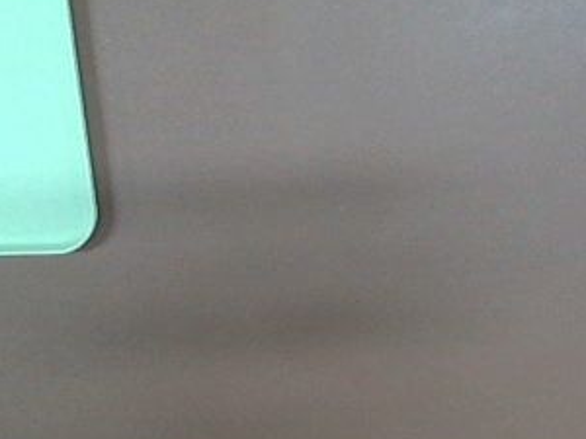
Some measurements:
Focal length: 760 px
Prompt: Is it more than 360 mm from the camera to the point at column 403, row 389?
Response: yes

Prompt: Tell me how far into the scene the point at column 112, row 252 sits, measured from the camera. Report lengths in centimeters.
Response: roughly 63.1 cm

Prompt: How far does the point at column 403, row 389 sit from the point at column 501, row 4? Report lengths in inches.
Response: roughly 12.1 in

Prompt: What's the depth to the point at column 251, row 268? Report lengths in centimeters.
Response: roughly 61.1 cm

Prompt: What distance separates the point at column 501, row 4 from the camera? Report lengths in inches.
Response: roughly 21.1 in

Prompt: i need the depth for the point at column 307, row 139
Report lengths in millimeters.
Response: roughly 583 mm

